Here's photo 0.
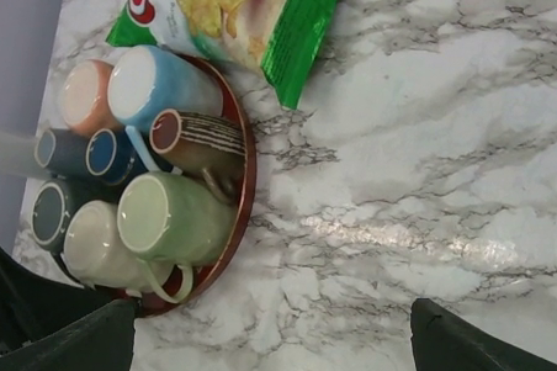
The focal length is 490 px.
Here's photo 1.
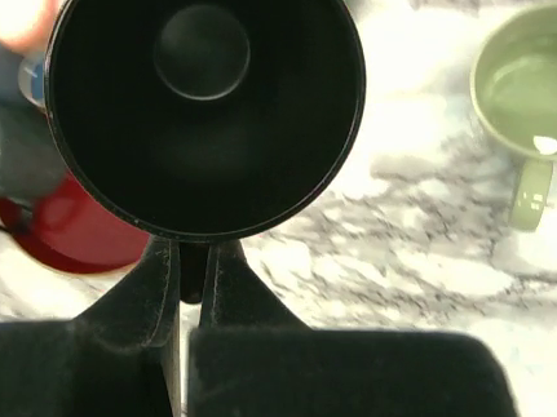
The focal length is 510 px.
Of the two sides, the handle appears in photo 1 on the right.
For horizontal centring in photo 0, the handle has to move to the right.
